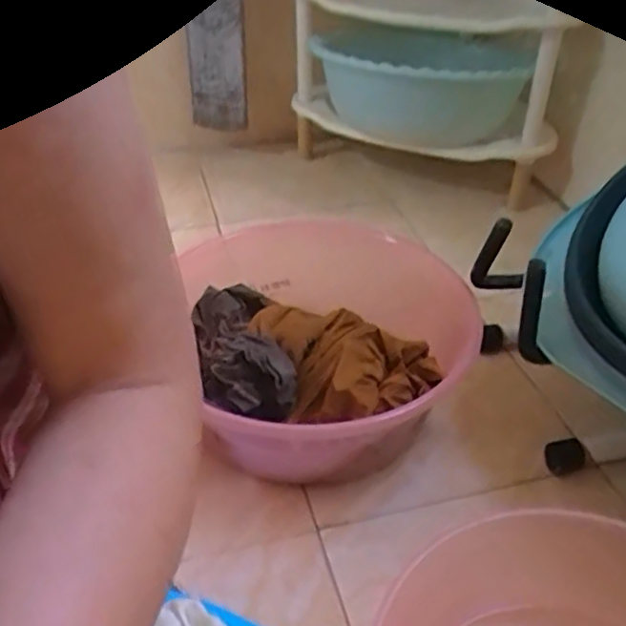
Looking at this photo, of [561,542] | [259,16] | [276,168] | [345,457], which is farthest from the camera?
[276,168]

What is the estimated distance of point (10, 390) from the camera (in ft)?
1.066

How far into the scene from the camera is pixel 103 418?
0.268 metres

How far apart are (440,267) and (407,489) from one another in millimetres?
243

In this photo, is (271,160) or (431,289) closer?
(431,289)

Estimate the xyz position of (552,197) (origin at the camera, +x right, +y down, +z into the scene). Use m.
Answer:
(0.407, -0.197, 1.133)

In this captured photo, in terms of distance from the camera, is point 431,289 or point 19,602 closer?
point 19,602

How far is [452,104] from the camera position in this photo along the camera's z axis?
3.180ft

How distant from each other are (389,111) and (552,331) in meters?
0.552

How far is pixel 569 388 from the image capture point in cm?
72.6

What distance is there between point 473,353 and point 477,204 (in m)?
0.472

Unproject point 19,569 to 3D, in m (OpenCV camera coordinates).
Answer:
(-0.101, 0.088, 0.229)

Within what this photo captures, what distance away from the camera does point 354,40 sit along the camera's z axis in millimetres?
1119

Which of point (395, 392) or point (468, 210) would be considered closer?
point (395, 392)

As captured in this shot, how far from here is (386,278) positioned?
864 mm

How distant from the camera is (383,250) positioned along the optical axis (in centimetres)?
87.3

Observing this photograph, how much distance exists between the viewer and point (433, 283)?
2.471 ft

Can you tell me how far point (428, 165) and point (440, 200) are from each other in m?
0.079

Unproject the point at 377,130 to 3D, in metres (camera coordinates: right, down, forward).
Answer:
(0.104, -0.294, 1.075)

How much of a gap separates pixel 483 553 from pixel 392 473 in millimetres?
117

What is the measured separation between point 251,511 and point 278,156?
2.557 ft

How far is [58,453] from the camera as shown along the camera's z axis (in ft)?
0.852

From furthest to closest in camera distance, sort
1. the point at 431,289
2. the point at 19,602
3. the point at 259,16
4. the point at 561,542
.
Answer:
the point at 259,16, the point at 431,289, the point at 561,542, the point at 19,602
